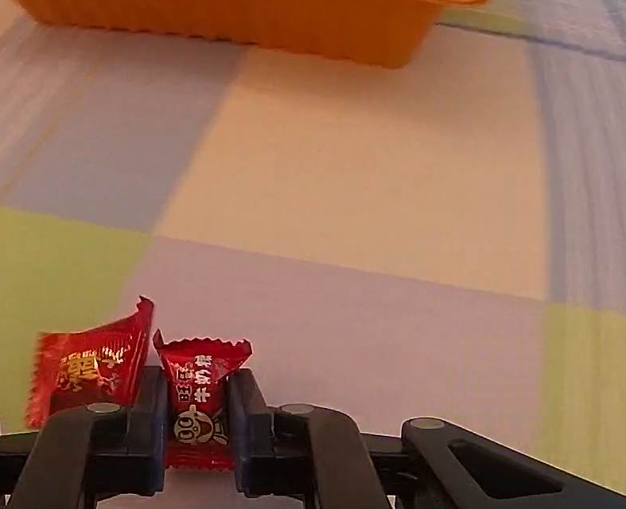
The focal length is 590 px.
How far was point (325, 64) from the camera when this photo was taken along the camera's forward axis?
0.279 metres

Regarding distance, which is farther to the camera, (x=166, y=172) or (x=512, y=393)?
(x=166, y=172)

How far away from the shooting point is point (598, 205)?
234mm

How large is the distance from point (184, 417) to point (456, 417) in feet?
0.291

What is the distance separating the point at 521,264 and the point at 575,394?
0.054 metres

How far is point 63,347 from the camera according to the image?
0.408 ft

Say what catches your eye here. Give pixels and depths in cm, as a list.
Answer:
- small red milk candy (202,391): 13.4 cm

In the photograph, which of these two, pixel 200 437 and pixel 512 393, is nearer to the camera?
pixel 200 437

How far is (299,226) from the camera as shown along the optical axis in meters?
0.219

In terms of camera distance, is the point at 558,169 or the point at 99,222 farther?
the point at 558,169

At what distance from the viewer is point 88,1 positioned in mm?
269

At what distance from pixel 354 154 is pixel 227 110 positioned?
0.061 meters

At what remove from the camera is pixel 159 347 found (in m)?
0.140

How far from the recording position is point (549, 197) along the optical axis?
0.770 feet

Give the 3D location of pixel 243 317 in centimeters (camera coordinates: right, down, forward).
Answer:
(-2.3, 2.1, 19.5)

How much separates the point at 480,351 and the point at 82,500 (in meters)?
0.151

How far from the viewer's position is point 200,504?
15.7cm

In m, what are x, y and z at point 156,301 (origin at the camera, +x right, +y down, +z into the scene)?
(-0.053, 0.016, 0.197)
